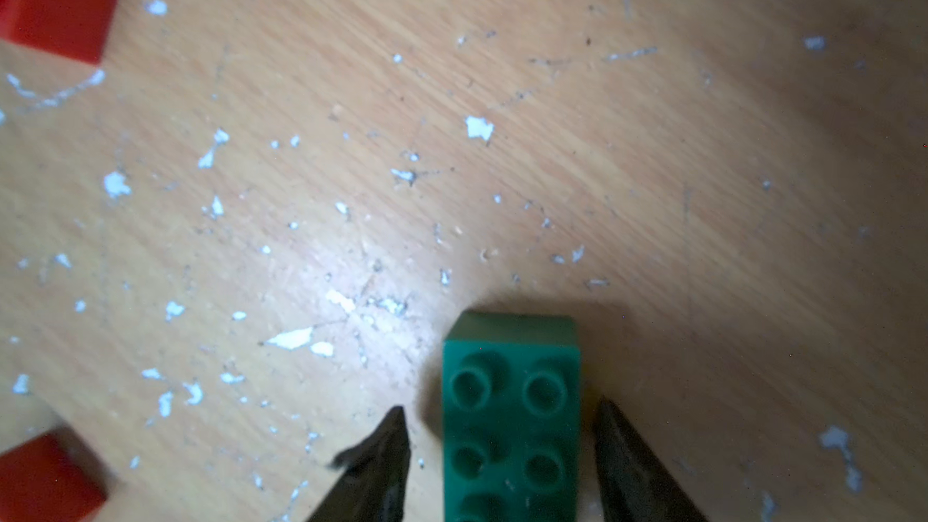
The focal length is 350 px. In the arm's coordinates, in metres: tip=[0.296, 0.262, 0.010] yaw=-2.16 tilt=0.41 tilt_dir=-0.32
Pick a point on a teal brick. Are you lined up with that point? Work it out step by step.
Teal brick: pixel (511, 429)
Going straight down, the gripper lands at: (495, 423)
Error right in the image ≈ 0.006 m
Error up in the image ≈ 0.007 m
Image right, in the arm's axes = (cos(yaw), sin(yaw)) = (cos(-2.16), sin(-2.16)) = (-0.556, -0.831)
Image up, in the arm's axes = (-sin(yaw), cos(yaw)) = (0.831, -0.556)
Move = error right × image right + error up × image up = 0.006 × (-0.556, -0.831) + 0.007 × (0.831, -0.556) = (0.002, -0.009) m
Target = tip + move = (0.296, 0.262) + (0.002, -0.009) = (0.298, 0.253) m
Distance to move = √(0.002² + (-0.009)²) = 0.009 m
Lined up (within 0.02 m)? 0.009 < 0.02, so yes
